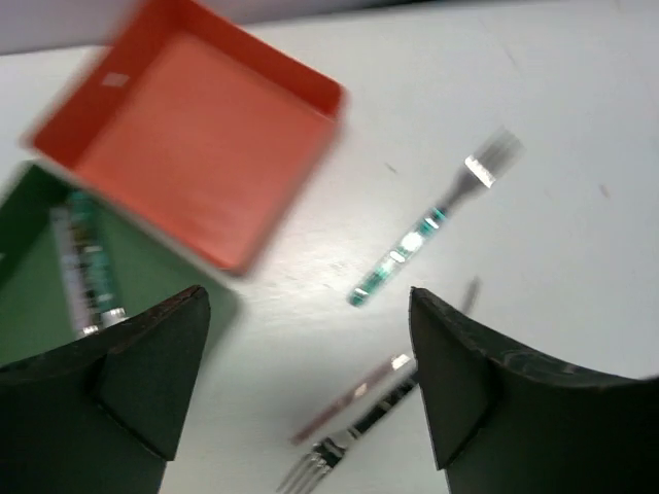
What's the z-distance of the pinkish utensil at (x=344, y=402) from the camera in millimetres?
348 mm.
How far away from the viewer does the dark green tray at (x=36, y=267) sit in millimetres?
367 mm.
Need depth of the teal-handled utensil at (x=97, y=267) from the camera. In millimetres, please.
367 mm.
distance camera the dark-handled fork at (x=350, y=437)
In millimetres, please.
344 mm.
